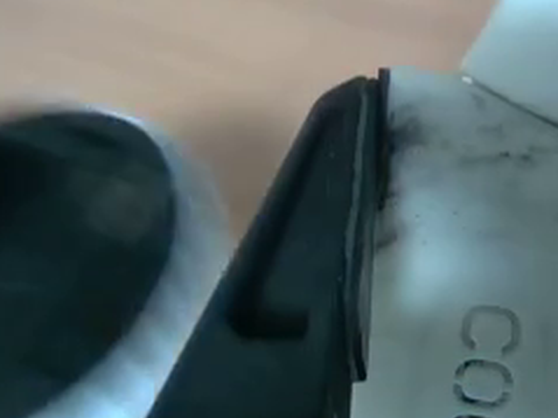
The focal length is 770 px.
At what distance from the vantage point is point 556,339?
111 millimetres

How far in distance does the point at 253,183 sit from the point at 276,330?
476mm

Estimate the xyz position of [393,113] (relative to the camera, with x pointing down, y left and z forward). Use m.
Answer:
(-0.015, -0.018, 0.121)

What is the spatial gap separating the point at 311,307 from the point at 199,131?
0.527 meters

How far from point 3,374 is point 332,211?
207mm

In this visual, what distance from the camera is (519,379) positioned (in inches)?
4.42

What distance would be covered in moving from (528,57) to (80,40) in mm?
628

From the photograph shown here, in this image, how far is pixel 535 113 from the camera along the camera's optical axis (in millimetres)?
116

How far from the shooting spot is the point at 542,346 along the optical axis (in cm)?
11.1

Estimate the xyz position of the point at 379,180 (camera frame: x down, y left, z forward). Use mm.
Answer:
(-4, -16, 118)

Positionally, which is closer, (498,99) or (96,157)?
(498,99)

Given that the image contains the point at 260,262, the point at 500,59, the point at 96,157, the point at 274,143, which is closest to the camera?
the point at 260,262

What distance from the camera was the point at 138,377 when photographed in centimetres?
26.7

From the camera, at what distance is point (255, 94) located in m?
0.622

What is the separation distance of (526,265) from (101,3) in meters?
0.673

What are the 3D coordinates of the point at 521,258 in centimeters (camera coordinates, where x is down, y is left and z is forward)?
(0.8, -3.6, 11.1)

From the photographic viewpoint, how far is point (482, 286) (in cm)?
11.2

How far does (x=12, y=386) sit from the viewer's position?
27.4cm

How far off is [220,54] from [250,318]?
23.08 inches

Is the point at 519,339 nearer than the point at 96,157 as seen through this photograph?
Yes

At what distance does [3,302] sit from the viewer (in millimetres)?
295

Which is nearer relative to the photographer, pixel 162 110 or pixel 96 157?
pixel 96 157

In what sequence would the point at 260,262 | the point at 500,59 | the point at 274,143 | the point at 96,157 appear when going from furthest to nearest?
the point at 274,143 → the point at 96,157 → the point at 500,59 → the point at 260,262
